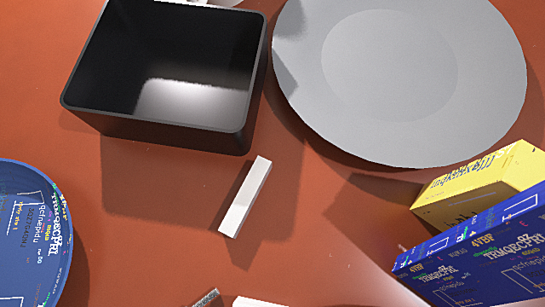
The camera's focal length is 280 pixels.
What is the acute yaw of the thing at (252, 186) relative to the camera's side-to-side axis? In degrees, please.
64 deg

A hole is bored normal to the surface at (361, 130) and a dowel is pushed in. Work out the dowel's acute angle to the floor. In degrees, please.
68 deg

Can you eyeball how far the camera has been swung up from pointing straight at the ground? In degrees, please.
20 deg

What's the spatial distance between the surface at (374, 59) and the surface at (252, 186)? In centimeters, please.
20 centimetres

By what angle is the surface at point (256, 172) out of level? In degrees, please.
0 deg

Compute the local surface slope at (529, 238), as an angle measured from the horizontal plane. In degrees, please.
70 deg

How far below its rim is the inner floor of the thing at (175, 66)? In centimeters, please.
6 centimetres

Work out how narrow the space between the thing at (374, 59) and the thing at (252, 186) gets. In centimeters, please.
5 centimetres

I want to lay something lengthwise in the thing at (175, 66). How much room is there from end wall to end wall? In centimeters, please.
15 centimetres

